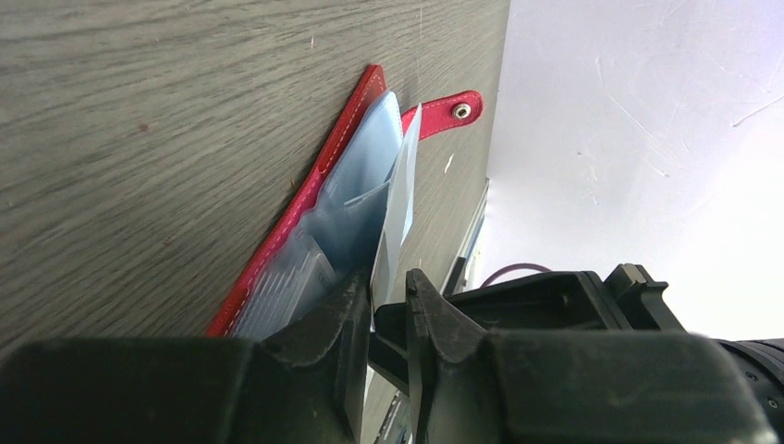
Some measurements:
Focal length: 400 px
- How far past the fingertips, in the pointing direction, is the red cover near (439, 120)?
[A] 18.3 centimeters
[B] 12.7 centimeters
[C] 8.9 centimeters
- [C] 8.9 centimeters
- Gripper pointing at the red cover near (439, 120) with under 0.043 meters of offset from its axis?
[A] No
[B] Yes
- [B] Yes
